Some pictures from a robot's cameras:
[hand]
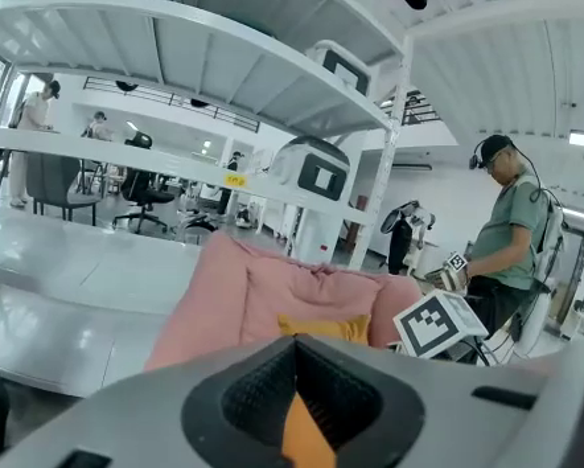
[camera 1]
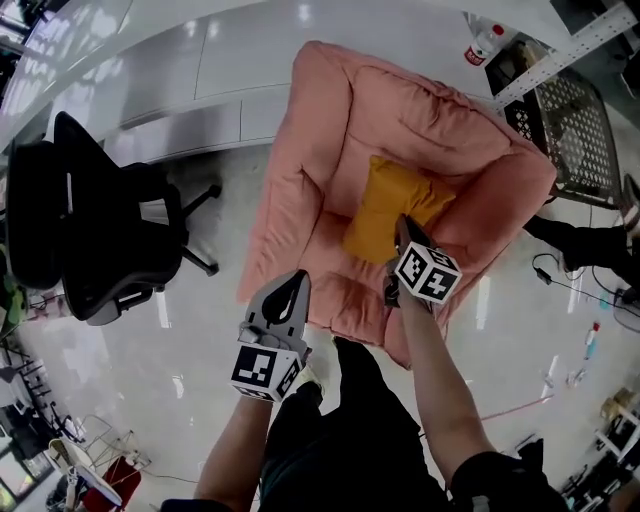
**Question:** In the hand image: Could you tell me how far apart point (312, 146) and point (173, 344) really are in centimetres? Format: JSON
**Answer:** {"estimate_cm": 78}

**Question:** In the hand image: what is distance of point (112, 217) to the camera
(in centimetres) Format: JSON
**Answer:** {"estimate_cm": 197}

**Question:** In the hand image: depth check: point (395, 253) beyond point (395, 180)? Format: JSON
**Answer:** {"estimate": false}

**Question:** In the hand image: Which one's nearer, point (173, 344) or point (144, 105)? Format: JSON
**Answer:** {"estimate": "point (173, 344)"}

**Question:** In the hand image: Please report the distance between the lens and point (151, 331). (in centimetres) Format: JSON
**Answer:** {"estimate_cm": 43}

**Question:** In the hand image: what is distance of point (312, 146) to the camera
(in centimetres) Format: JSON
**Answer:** {"estimate_cm": 76}

